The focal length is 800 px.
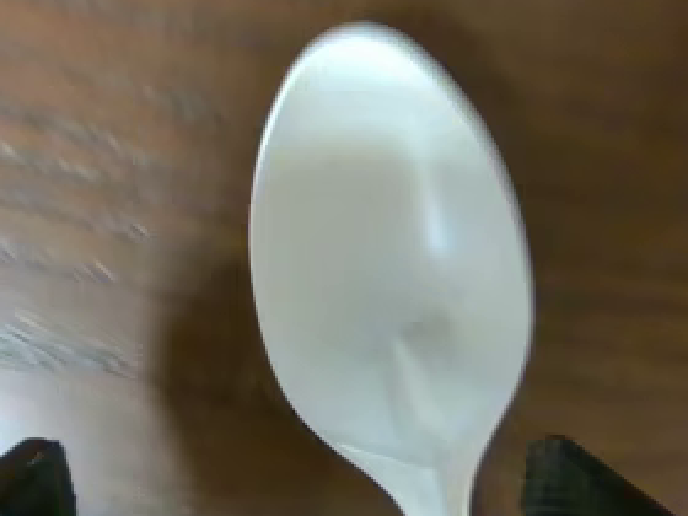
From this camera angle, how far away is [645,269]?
12.5 centimetres

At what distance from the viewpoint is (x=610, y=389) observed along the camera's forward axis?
0.416 feet

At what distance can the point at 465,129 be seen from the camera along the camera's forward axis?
0.112 m

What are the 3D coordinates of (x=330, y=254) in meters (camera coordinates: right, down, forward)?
(-0.002, -0.001, 0.115)

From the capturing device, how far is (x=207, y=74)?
0.113 meters

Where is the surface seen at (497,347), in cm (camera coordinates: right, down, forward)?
(2.2, 1.3, 11.8)

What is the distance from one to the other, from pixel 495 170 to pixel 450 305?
2.0 centimetres

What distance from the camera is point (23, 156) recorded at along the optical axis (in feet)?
0.366

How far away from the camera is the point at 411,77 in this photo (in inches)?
4.37

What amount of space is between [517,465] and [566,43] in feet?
0.211

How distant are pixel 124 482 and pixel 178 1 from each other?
7.2cm

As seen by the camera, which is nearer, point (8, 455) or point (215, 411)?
point (8, 455)

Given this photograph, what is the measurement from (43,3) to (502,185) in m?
0.070

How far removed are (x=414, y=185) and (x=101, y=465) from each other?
0.062 m

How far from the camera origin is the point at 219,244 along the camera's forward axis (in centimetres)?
11.7

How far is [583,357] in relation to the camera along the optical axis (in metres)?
0.126

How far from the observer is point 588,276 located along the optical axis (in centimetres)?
12.4

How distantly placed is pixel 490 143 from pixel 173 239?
1.93 inches

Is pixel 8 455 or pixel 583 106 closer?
pixel 8 455

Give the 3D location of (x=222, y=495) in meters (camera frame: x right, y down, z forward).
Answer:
(-0.019, 0.036, 0.121)
